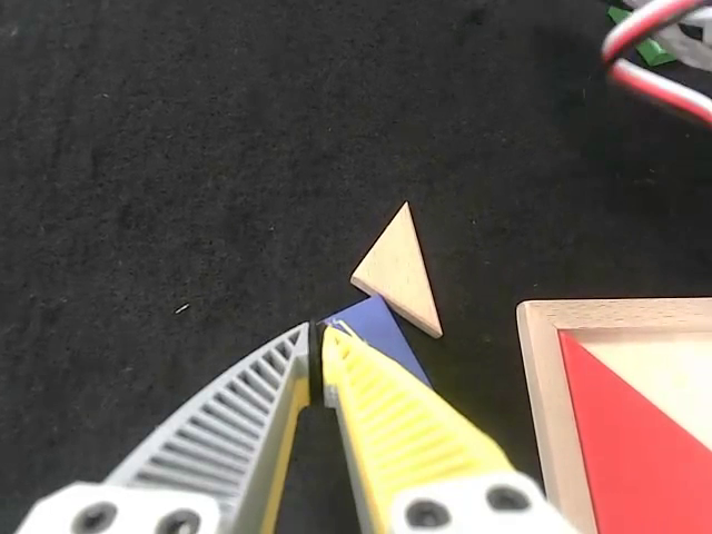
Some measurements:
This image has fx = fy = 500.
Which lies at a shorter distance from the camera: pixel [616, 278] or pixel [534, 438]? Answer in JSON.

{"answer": "pixel [534, 438]"}

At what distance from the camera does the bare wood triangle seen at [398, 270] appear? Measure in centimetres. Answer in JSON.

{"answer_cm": 17.0}

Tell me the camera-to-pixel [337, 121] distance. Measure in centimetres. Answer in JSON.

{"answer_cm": 20.0}

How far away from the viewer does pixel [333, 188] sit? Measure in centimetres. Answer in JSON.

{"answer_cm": 18.8}

